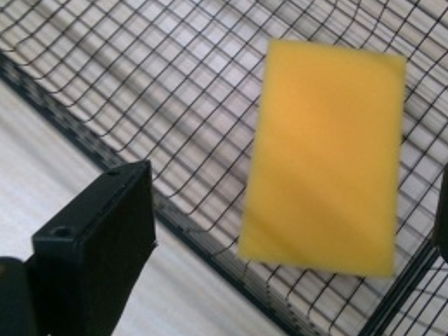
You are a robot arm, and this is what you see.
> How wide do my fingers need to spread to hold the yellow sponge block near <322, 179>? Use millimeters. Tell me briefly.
Looks like 66mm.
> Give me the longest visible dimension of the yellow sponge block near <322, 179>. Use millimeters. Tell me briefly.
My estimate is 104mm.
